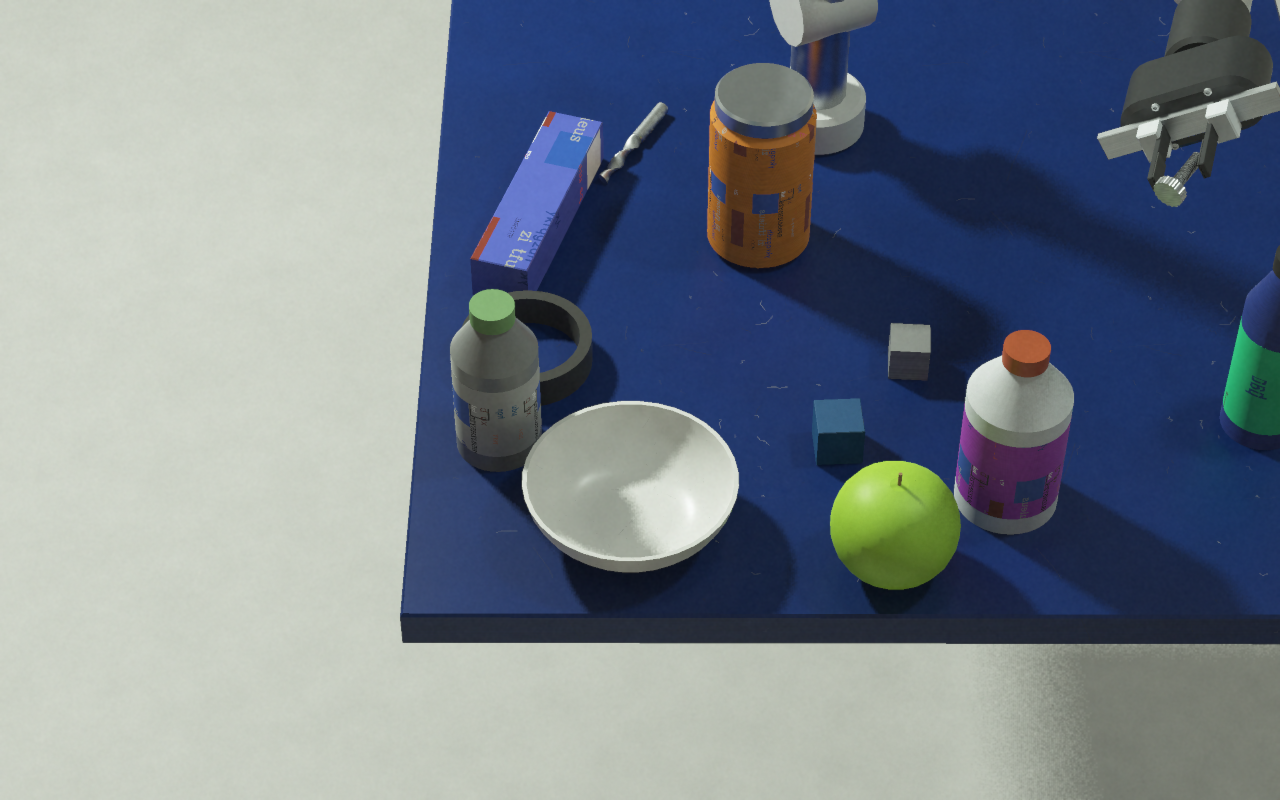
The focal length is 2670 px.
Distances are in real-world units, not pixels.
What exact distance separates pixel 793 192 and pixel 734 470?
0.248 meters

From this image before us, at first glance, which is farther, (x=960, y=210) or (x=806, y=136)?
(x=960, y=210)

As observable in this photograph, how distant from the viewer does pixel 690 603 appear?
1733 millimetres

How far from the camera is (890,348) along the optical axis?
1.862 meters

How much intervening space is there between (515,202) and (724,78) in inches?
7.22

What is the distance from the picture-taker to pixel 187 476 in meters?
3.043

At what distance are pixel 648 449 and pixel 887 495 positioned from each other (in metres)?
0.190

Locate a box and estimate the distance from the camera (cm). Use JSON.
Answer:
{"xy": [538, 205], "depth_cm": 194.8}

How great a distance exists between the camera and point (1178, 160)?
2039mm

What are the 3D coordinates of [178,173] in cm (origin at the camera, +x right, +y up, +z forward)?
(-59.0, 29.0, 340.8)

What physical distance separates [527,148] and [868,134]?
26.4cm

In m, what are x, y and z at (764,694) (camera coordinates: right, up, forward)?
(0.132, -0.312, 2.825)

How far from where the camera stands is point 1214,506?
179.2 centimetres

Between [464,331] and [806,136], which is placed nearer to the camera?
[464,331]

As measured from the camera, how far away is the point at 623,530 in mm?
1772

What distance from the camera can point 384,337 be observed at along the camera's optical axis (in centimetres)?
320.0

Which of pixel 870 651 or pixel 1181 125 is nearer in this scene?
pixel 1181 125

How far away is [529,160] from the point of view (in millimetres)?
1983
